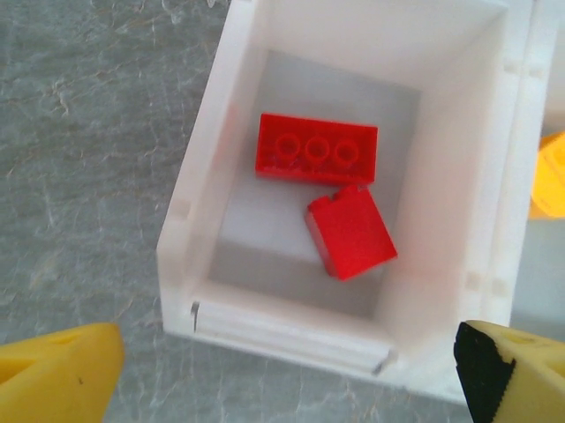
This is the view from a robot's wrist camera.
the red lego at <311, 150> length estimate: 6.3 centimeters
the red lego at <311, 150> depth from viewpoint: 18.9 centimeters
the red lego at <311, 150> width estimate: 3.3 centimeters
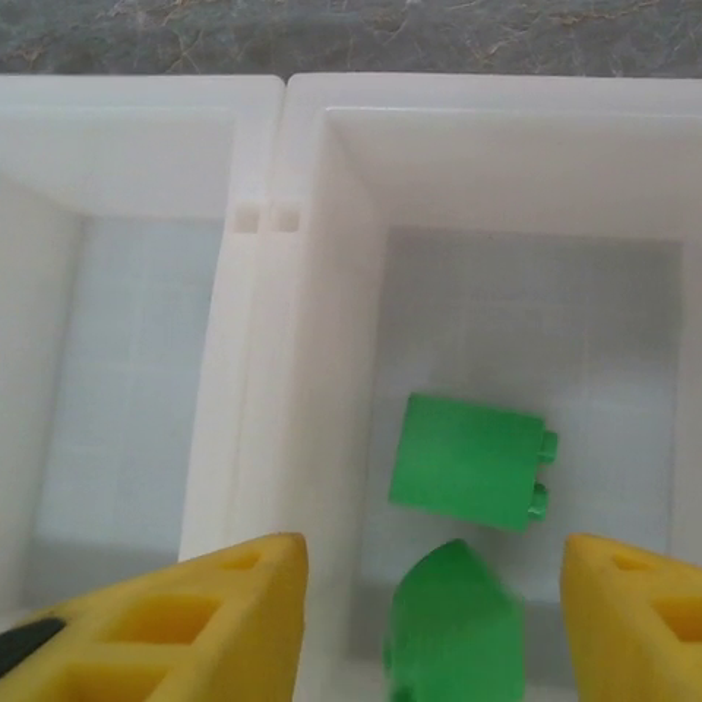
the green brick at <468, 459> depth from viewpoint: 15.9 centimeters
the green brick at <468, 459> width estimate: 3.9 centimeters
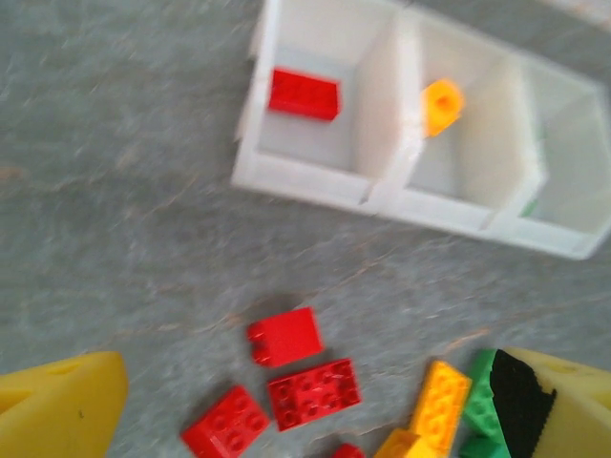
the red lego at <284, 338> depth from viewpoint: 24.9 centimeters
